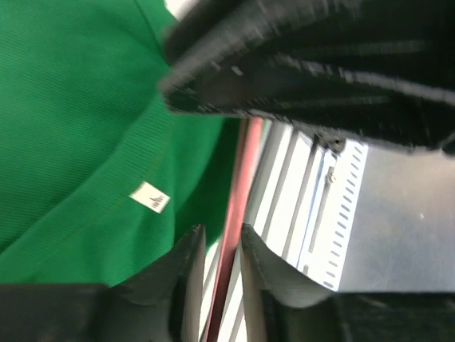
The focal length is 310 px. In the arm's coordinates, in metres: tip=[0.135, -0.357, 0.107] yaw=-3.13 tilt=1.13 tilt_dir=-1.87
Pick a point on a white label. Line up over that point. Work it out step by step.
White label: pixel (148, 196)
Spot straight below the gripper: (168, 235)
Offset right in the image ≈ -0.017 m
Offset up in the image ≈ 0.023 m
Image right, in the arm's axes = (cos(yaw), sin(yaw)) = (cos(-3.13), sin(-3.13)) = (-1.000, -0.012)
Image up, in the arm's axes = (-sin(yaw), cos(yaw)) = (0.012, -1.000)
Move = offset right × image right + offset up × image up = -0.017 × (-1.000, -0.012) + 0.023 × (0.012, -1.000) = (0.017, -0.023) m
New position = tip + move = (0.135, -0.357) + (0.017, -0.023) = (0.152, -0.380) m
Distance to move = √(0.017² + (-0.023)²) = 0.029 m
Lined up before the move (within 0.02 m)? 0.029 ≥ 0.02, so no
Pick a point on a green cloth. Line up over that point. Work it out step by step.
Green cloth: pixel (67, 125)
Spot straight below the gripper: (168, 235)
Offset right in the image ≈ -0.065 m
Offset up in the image ≈ 0.060 m
Image right, in the arm's axes = (cos(yaw), sin(yaw)) = (cos(-3.13), sin(-3.13)) = (-1.000, -0.012)
Image up, in the arm's axes = (-sin(yaw), cos(yaw)) = (0.012, -1.000)
Move = offset right × image right + offset up × image up = -0.065 × (-1.000, -0.012) + 0.060 × (0.012, -1.000) = (0.066, -0.059) m
New position = tip + move = (0.135, -0.357) + (0.066, -0.059) = (0.201, -0.416) m
Distance to move = √(0.066² + (-0.059)²) = 0.089 m
Lined up before the move (within 0.02 m)? 0.089 ≥ 0.02, so no
